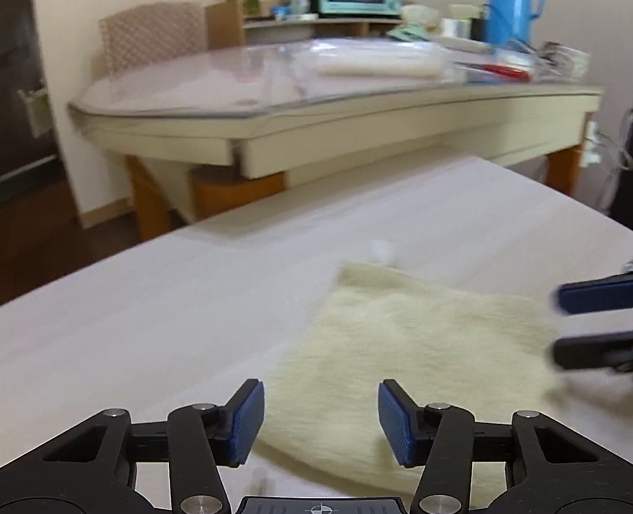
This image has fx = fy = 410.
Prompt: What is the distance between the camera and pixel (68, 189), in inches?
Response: 83.3 in

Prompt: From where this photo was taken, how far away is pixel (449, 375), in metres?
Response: 0.198 m

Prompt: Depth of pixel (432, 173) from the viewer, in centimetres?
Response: 45.0 cm

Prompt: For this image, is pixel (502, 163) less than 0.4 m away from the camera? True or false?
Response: False

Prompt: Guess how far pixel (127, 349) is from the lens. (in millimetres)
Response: 241 mm

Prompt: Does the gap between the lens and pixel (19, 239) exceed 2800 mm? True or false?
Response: False

